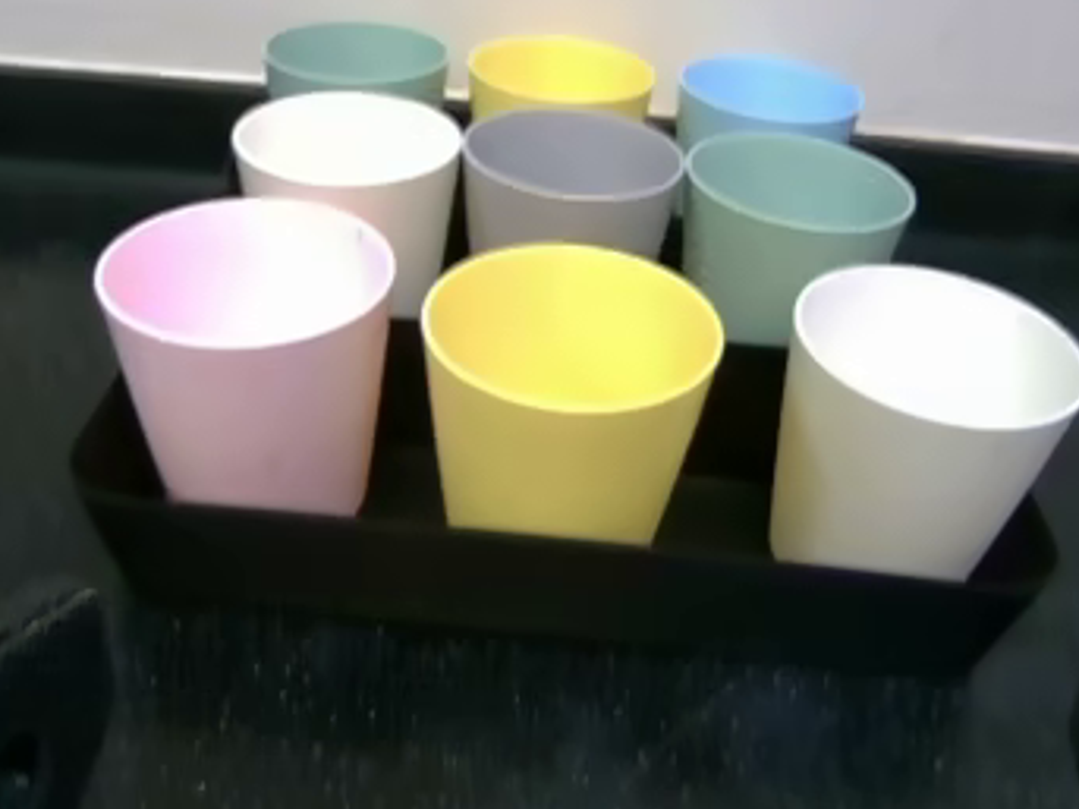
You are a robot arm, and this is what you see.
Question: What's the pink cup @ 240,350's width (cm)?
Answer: 6.7

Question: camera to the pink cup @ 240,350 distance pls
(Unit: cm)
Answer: 24.0

